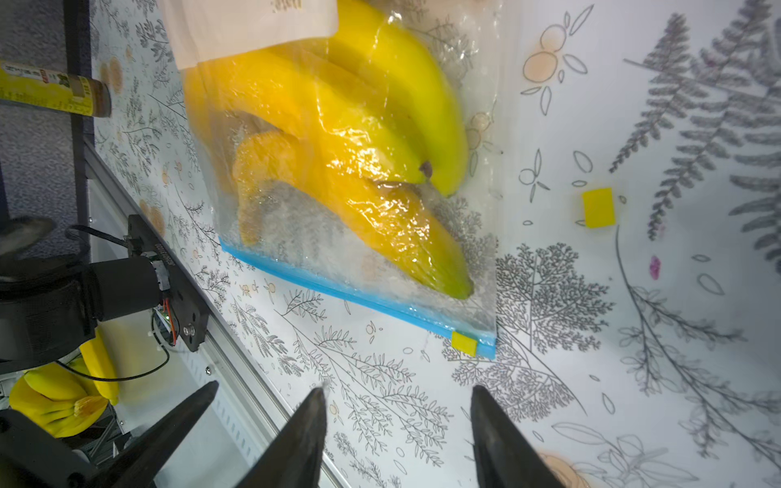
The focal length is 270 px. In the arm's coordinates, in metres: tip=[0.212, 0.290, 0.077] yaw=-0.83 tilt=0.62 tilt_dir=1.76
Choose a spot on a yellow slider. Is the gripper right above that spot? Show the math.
Yellow slider: at (464, 343)
Where the gripper would land: (454, 333)
Gap right in the picture ≈ 0.005 m
Gap up in the picture ≈ -0.003 m
Picture right, in the arm's axes = (cos(yaw), sin(yaw)) = (cos(-0.83), sin(-0.83)) = (0.675, -0.738)
Picture up, in the arm's axes = (-sin(yaw), cos(yaw)) = (0.738, 0.675)
Move = gap right · picture right + gap up · picture up = 0.005 · (0.675, -0.738) + (-0.003) · (0.738, 0.675) = (0.001, -0.006) m
Goal = tip + move = (0.212, 0.290) + (0.001, -0.006) = (0.213, 0.284) m
Length of the move = √(0.001² + (-0.006)²) = 0.006 m
Lined up (within 0.02 m)? 0.006 < 0.02, so yes
